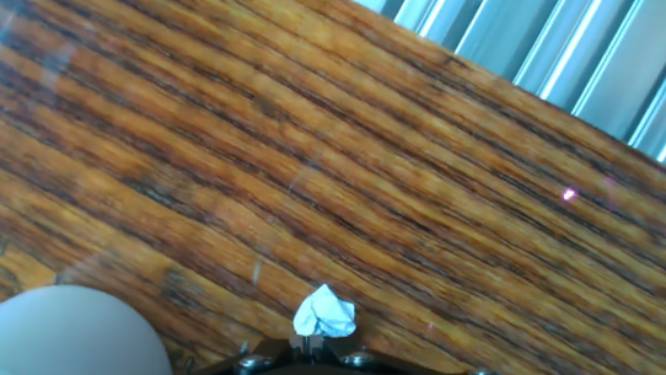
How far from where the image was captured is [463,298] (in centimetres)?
33.7

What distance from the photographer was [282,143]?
32.8cm

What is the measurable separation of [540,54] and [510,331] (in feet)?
0.540

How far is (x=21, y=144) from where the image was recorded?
0.325 m

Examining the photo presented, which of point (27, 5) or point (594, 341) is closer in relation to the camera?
point (27, 5)

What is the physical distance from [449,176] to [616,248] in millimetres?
108

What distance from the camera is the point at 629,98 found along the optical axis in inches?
13.03

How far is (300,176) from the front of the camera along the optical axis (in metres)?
0.329

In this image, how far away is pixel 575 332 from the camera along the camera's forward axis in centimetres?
33.9

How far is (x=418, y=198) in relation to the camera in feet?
1.088

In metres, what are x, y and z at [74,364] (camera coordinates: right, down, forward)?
(-0.114, 0.078, 0.243)

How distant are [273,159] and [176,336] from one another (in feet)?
0.405

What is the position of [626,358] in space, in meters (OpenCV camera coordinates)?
(0.177, 0.103, 0.341)

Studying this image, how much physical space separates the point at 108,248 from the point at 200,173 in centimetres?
7.2

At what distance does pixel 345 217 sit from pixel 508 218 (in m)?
0.096

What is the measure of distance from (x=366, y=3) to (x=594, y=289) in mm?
216

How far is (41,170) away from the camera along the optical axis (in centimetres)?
32.6

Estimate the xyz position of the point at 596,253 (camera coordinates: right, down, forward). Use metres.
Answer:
(0.156, 0.039, 0.336)

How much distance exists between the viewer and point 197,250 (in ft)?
1.090
